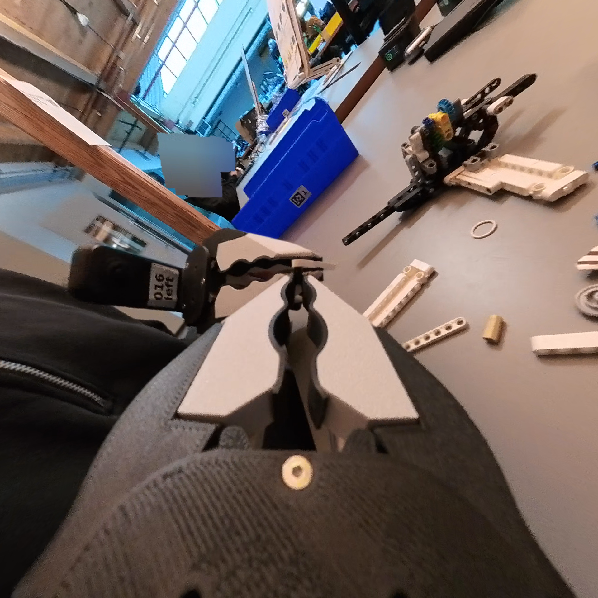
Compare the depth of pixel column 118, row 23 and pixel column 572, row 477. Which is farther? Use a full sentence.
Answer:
Between pixel column 118, row 23 and pixel column 572, row 477, the one lying at greater depth is pixel column 118, row 23.
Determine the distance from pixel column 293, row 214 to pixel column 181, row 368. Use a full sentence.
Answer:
From pixel column 293, row 214 to pixel column 181, row 368 it is 19.9 inches.
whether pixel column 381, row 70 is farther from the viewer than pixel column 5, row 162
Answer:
no
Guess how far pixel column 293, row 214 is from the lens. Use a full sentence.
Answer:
Measured from the camera, pixel column 293, row 214 is 21.3 inches away.
